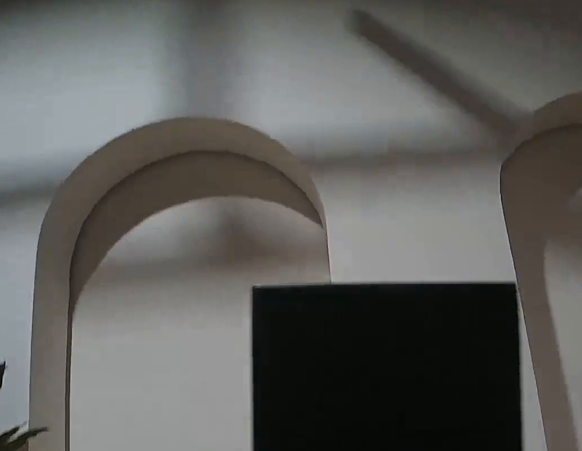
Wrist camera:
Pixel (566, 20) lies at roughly 1.75m from the camera.
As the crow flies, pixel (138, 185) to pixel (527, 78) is 1.26m.
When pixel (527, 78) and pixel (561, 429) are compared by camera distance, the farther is pixel (527, 78).
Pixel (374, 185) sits 1.55m from the camera.
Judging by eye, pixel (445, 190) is 1.52m from the camera.
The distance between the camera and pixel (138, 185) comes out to 1.84m.
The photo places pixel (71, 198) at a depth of 1.70m.
